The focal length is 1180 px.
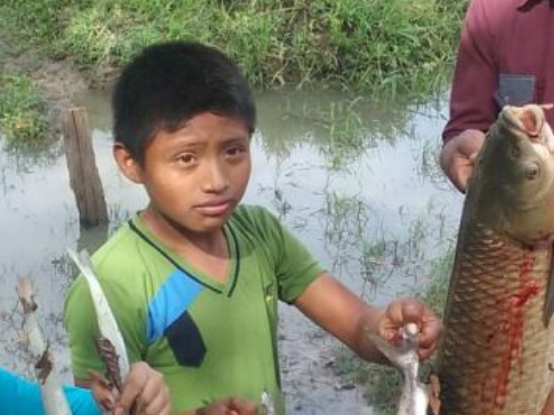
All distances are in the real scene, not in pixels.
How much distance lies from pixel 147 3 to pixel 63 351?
15.8 feet

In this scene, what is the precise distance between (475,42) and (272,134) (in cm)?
670

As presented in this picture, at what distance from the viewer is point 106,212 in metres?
7.99

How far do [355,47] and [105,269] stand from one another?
320 inches

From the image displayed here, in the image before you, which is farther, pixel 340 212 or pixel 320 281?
pixel 340 212

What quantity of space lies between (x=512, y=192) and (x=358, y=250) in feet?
18.1

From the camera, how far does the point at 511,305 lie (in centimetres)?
244

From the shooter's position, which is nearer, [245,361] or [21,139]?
[245,361]

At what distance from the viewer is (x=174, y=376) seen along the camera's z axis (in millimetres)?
2646

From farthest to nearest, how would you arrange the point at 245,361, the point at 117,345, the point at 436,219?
the point at 436,219 > the point at 245,361 > the point at 117,345

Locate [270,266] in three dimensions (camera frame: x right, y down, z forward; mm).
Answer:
(-14, 143, 2874)

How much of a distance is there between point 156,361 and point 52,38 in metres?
8.75

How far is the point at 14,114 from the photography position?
380 inches

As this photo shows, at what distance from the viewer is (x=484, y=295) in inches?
96.5

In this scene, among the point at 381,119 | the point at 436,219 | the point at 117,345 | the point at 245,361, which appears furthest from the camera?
the point at 381,119

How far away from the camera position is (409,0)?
432 inches

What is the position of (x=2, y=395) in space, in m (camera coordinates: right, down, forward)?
(-0.57, 0.39, 2.48)

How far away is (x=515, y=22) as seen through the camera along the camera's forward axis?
9.84ft

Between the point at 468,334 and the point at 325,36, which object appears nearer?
the point at 468,334

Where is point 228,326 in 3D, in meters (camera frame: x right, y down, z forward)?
(-0.11, 0.27, 2.69)

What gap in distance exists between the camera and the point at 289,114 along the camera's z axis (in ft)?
33.1

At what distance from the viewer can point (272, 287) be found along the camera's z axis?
2856 millimetres

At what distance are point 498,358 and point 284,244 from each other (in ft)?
2.15
